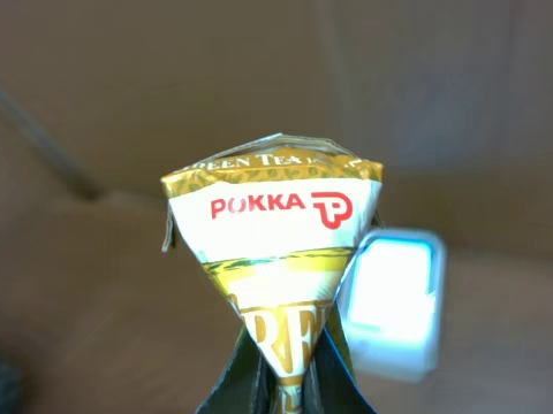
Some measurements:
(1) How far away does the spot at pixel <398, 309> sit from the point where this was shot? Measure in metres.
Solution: Approximately 0.365 metres.
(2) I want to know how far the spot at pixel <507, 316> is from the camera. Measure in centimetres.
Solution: Close to 39.3 centimetres.
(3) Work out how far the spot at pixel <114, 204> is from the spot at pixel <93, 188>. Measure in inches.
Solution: Just about 2.0 inches.
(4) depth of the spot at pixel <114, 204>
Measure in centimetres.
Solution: I'd estimate 75.8 centimetres.
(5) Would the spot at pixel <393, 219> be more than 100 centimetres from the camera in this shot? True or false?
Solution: False
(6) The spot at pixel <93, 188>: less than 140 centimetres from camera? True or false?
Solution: True
